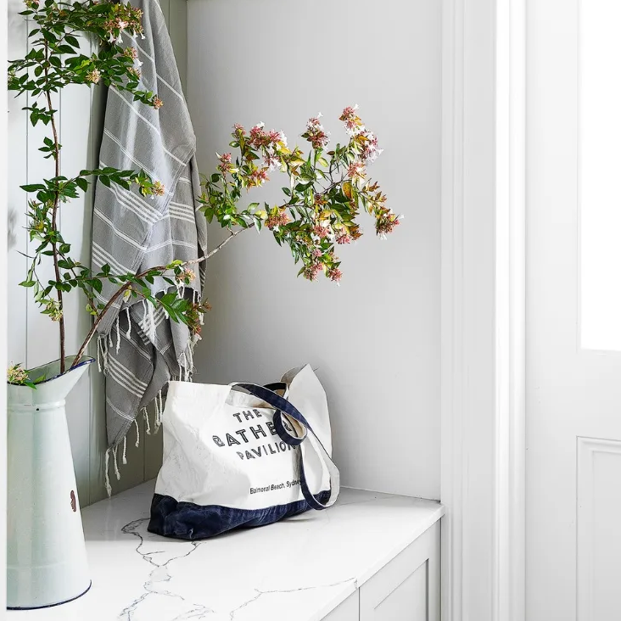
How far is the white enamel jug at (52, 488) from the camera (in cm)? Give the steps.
Opposite edges: (50, 377), (49, 608)
Real size ≈ 33.0 cm
Apparent size = sqrt((50 - 49)^2 + (608 - 377)^2) = 231 px
Focal length ≈ 970 px
Distance from the camera = focal length * real size / apparent size = 970 * 33.0 / 231 = 138.6 cm
